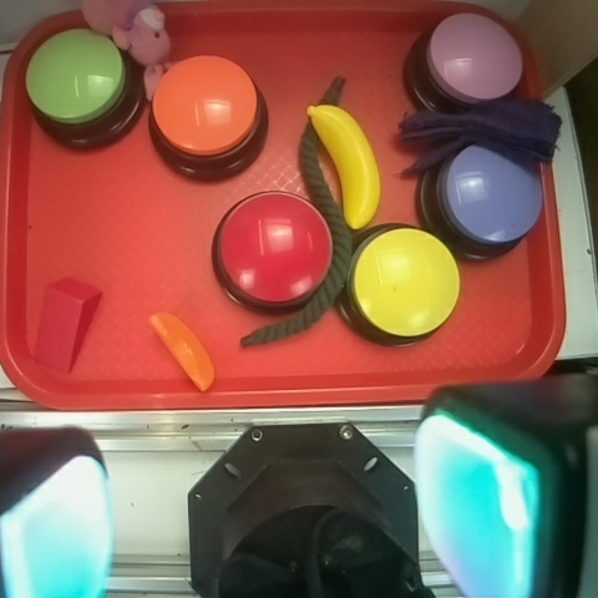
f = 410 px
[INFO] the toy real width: 2.8 centimetres
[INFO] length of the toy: 8.4 centimetres
